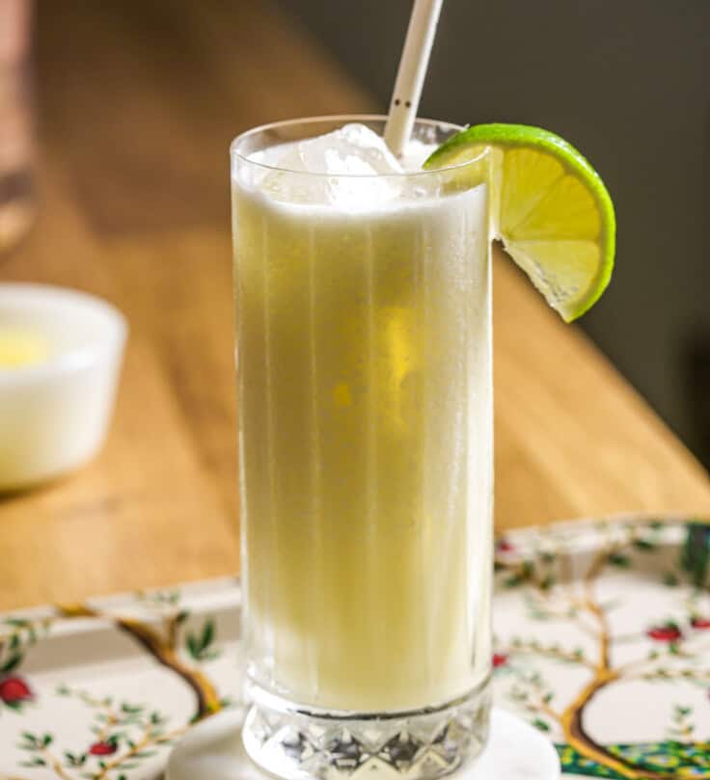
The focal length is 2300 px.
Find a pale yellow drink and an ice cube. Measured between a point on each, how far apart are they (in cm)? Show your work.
Pale yellow drink: pixel (364, 436), depth ≈ 53.9 cm
Ice cube: pixel (342, 170), depth ≈ 53.1 cm
Offset in the image plane ≈ 6.2 cm
Depth offset = 53.9 − 53.1 = 0.8 cm
Total distance = √(offset in the image plane² + depth offset²) = √(6.2² + 0.8²) = 6.3 cm
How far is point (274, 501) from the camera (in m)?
0.555
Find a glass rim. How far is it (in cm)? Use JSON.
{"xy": [345, 121], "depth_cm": 57.4}
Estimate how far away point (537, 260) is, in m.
0.556
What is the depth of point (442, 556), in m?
0.554
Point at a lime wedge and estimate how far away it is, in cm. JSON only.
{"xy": [544, 209], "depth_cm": 54.8}
